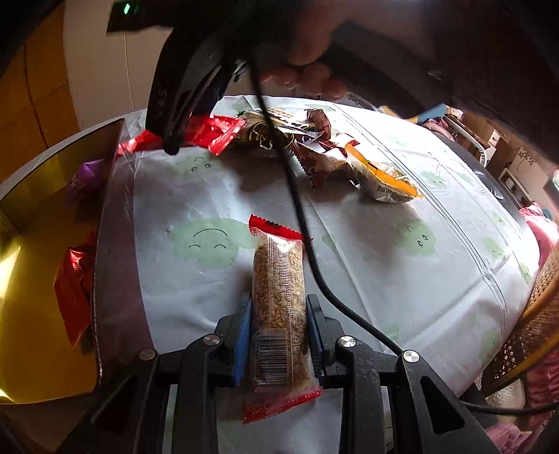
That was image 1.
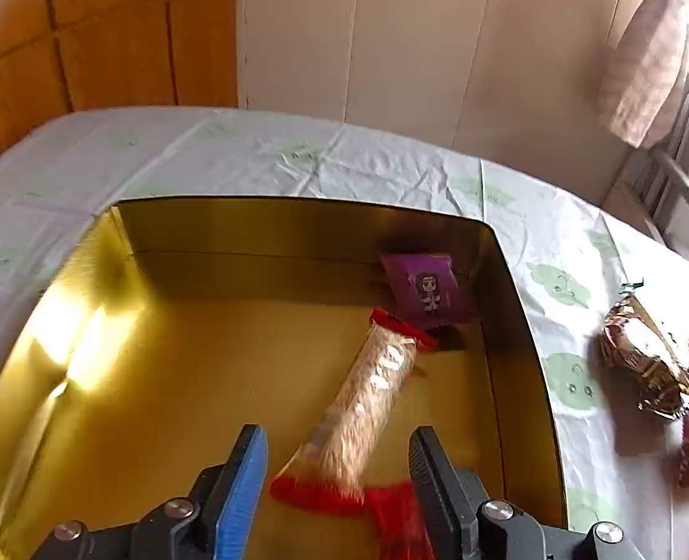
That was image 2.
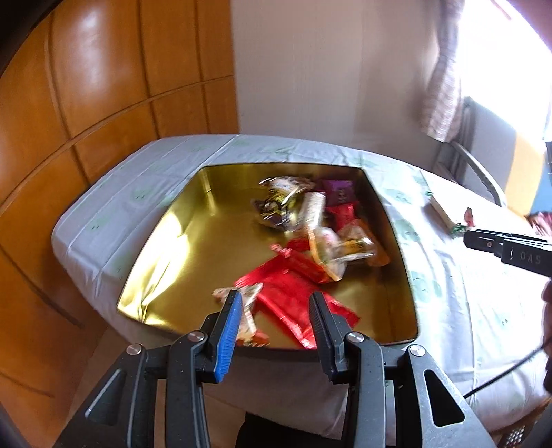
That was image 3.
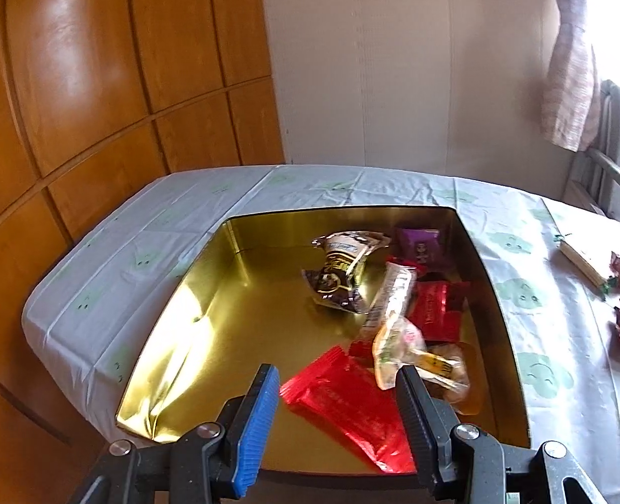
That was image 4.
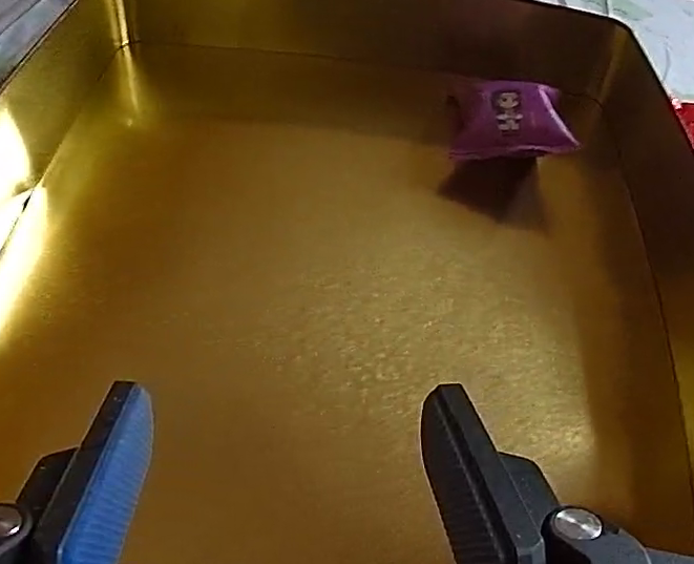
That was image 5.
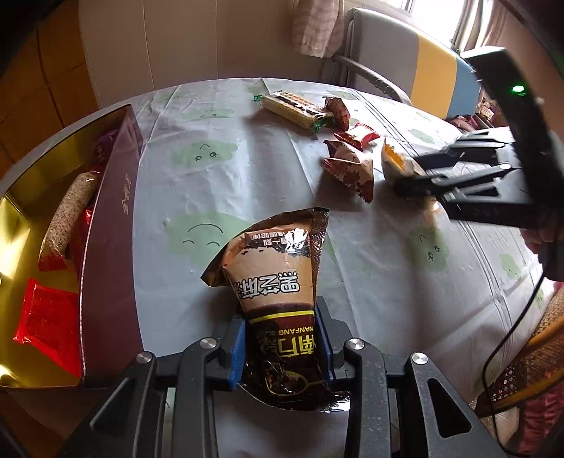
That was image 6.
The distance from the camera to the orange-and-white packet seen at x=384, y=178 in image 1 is 16.2 cm.
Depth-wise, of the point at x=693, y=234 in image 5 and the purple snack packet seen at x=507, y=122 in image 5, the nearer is the point at x=693, y=234 in image 5.
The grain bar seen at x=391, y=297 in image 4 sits 25.6 cm from the camera.
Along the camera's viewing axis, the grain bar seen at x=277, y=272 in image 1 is 11.1 cm out.
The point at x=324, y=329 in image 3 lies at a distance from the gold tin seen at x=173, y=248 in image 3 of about 24.2 cm.
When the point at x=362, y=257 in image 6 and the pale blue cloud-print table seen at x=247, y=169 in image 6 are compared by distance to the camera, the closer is the point at x=362, y=257 in image 6.
